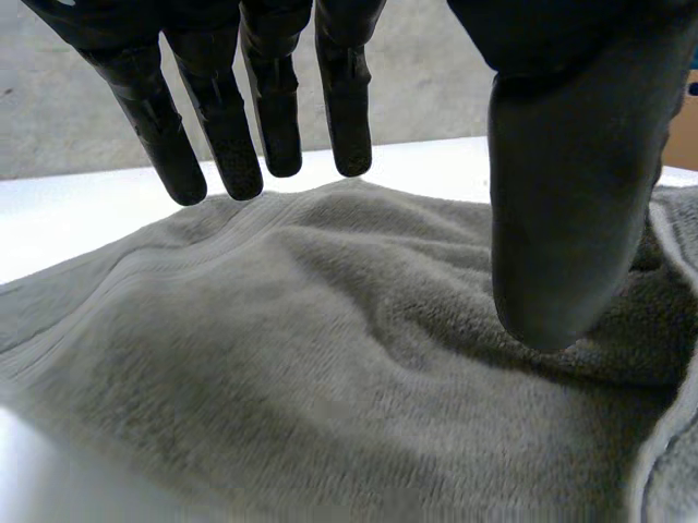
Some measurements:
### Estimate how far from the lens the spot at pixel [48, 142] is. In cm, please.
52 centimetres

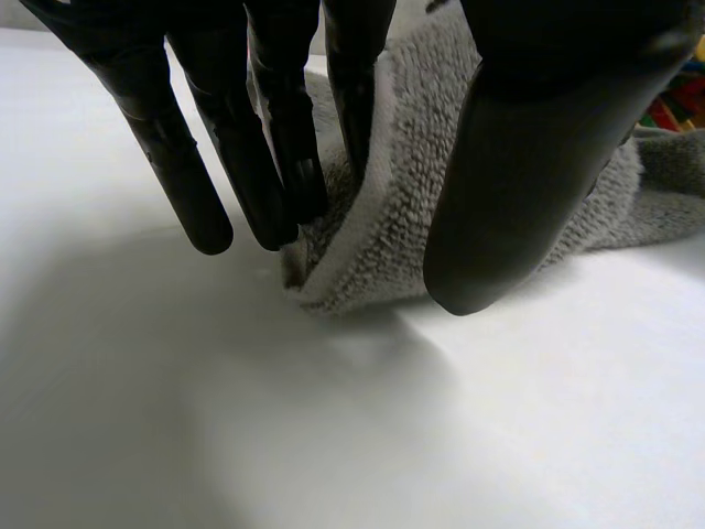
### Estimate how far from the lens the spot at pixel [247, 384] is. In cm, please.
17 centimetres

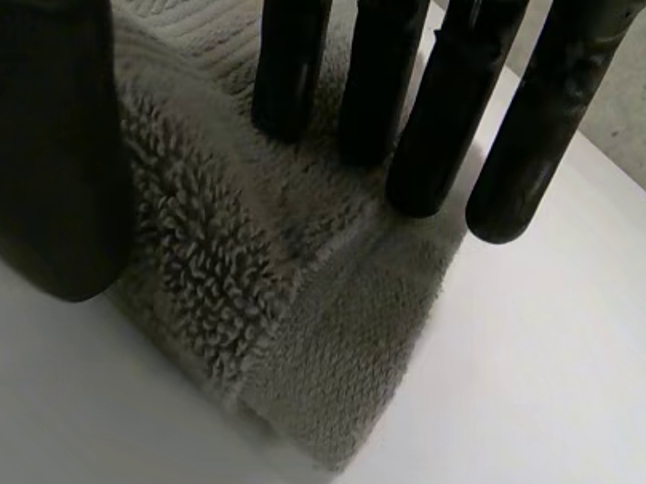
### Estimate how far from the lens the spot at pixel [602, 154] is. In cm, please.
57 centimetres

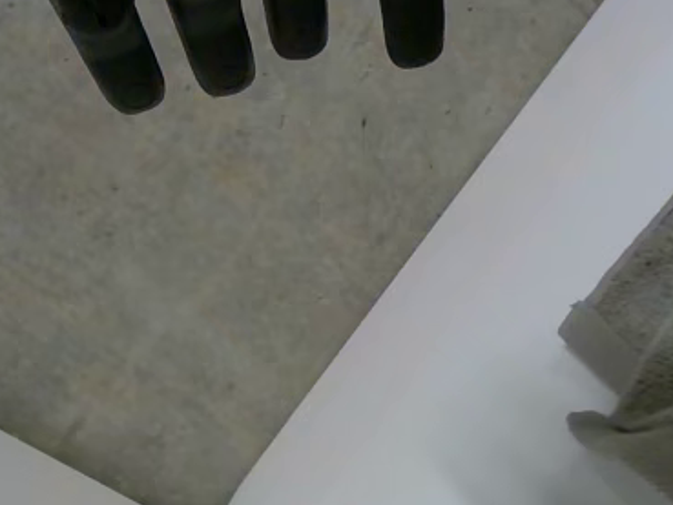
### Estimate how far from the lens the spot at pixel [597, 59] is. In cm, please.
54 centimetres

